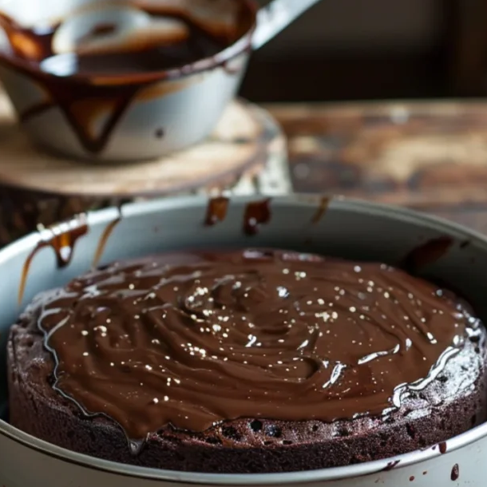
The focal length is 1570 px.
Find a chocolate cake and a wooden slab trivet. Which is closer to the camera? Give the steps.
Chocolate cake: pixel (247, 364), depth ≈ 61.9 cm
Wooden slab trivet: pixel (73, 187), depth ≈ 78.4 cm
Compare the depths: 61.9 < 78.4
Closer: chocolate cake
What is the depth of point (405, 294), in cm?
68.2
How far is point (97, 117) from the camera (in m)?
0.789
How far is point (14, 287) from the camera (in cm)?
70.0
